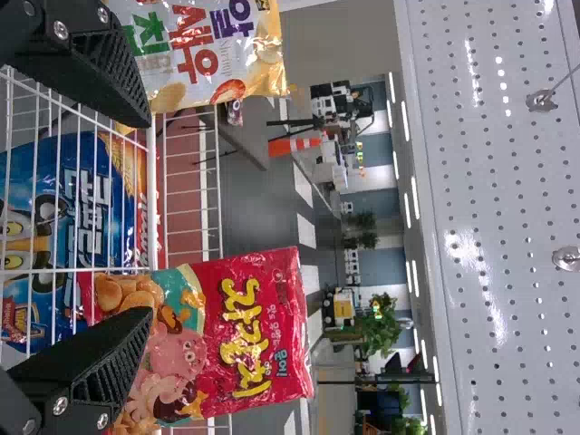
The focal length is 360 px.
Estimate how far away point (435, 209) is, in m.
0.39
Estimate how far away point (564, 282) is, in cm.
35.6
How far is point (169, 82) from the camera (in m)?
0.41
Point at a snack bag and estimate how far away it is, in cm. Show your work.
Position in the image: (227, 351)
Endpoints: (195, 263), (217, 414)
Apparent size = sqrt((217 - 195)^2 + (414 - 263)^2) = 153 px
Real size ≈ 15.9 cm
Distance = focal length * real size / apparent size = 360 * 15.9 / 153 = 37.4 cm
